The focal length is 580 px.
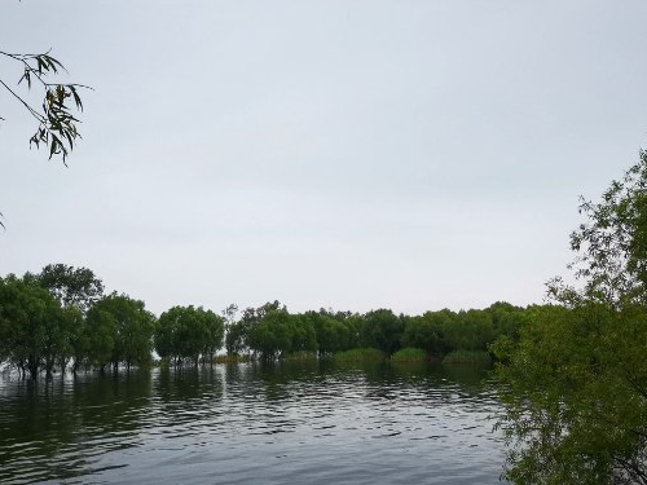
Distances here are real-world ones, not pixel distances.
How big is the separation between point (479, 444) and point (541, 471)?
13779 millimetres

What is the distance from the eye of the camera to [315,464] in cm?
2886

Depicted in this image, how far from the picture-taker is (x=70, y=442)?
35.0 metres

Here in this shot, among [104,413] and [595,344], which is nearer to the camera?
[595,344]

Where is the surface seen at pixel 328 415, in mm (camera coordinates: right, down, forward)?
(342, 13980, 46950)

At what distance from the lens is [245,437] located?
36.7 meters

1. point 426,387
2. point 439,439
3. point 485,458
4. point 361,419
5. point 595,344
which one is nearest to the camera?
point 595,344

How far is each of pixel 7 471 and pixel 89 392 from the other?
154 feet

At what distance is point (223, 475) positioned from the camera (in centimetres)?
2671

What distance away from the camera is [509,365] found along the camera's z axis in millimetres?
23375

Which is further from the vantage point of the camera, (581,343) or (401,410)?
(401,410)

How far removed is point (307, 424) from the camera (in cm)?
4195

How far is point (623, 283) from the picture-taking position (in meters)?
20.7

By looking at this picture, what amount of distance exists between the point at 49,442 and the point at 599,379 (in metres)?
31.0

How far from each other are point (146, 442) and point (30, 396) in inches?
1571

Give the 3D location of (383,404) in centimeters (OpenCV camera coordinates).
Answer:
(563, 1520, 5493)

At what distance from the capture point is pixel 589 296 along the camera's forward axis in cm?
2076

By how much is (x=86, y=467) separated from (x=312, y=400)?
3299 cm

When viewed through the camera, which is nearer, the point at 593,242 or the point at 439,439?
the point at 593,242

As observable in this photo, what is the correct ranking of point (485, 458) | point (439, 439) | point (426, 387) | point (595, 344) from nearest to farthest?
1. point (595, 344)
2. point (485, 458)
3. point (439, 439)
4. point (426, 387)

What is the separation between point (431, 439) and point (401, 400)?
22310 millimetres

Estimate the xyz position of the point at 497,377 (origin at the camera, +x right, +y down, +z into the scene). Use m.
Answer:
(6.86, 5.32, 23.25)

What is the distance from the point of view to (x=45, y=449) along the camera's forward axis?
32.8 m
